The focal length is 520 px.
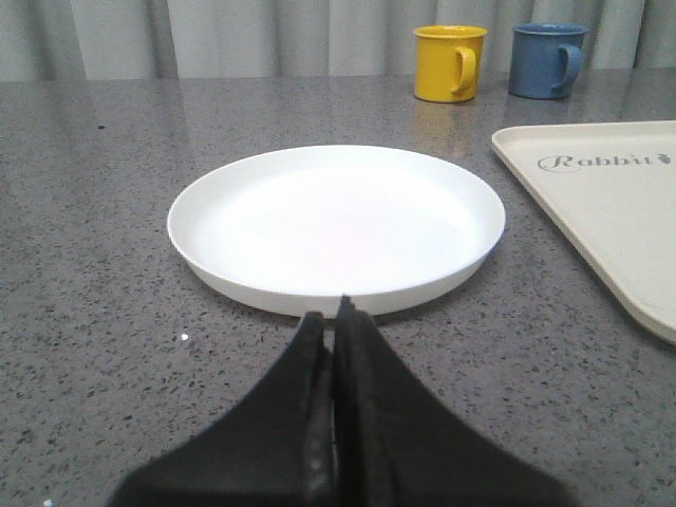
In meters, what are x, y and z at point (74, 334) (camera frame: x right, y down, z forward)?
(-0.115, 0.045, 0.228)

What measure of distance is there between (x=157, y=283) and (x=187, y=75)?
1.651 ft

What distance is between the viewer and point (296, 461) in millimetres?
62

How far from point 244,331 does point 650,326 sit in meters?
0.17

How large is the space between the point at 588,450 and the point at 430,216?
16.9 centimetres

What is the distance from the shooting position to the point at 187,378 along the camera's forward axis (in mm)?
202

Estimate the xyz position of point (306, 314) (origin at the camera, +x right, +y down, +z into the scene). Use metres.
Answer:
(-0.007, 0.019, 0.119)

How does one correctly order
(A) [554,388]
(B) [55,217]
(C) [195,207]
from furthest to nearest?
(B) [55,217] > (C) [195,207] > (A) [554,388]

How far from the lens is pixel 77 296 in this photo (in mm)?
254

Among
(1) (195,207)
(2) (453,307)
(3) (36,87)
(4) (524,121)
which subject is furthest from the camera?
(3) (36,87)

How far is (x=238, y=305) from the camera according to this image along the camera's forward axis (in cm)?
24.3

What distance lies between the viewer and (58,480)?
0.16 meters

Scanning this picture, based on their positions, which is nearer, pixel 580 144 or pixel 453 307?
pixel 453 307

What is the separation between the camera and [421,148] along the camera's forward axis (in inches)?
17.31

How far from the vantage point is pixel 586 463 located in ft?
0.54

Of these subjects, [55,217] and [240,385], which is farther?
[55,217]

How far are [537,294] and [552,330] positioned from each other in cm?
2.6

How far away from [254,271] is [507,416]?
13.8cm

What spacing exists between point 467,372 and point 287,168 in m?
0.21

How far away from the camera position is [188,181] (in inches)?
15.17

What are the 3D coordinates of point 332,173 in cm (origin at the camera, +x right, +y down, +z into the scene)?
(-0.5, -4.1, 37.4)

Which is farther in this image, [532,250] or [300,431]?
[532,250]

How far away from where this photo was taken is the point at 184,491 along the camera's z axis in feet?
0.18
